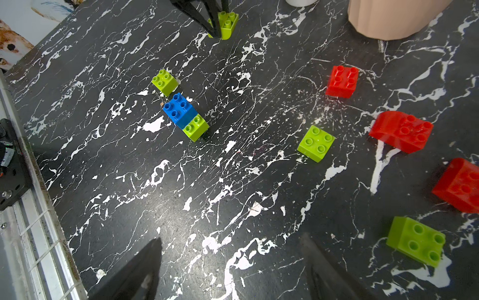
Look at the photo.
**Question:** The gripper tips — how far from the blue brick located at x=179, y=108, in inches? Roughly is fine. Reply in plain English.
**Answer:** Right now, the blue brick located at x=179, y=108 is 7 inches from the gripper tips.

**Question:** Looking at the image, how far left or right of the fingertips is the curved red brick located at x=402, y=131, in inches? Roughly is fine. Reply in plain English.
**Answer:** Centering the tool tip on the curved red brick located at x=402, y=131 calls for a sideways translation of 8 inches to the right.

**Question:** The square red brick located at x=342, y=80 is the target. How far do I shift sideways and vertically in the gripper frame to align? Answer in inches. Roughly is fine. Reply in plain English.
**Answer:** The in-plane displacement from the gripper axis to the square red brick located at x=342, y=80 amounts to 6 inches to the right and 3 inches up.

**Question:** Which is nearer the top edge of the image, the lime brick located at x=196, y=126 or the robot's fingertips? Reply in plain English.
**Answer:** The lime brick located at x=196, y=126 is nearer the top of the image than the robot's fingertips.

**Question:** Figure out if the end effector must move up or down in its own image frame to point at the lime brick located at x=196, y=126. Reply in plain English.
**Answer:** To point straight at the lime brick located at x=196, y=126, the robot's hand shifts in its camera picture up.

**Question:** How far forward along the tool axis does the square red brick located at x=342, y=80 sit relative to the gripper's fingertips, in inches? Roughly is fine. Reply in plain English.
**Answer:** Ignoring sideways offset, the square red brick located at x=342, y=80 is ahead of the fingertips along the approach axis by 7 inches.

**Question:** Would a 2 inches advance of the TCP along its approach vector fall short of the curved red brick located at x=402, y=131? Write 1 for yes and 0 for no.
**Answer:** 1

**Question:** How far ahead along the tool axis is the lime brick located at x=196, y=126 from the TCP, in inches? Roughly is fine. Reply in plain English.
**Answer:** For the fingertips to be even with the lime brick located at x=196, y=126, the arm must advance 6 inches.

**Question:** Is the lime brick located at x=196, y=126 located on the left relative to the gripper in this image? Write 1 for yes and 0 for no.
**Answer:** 1

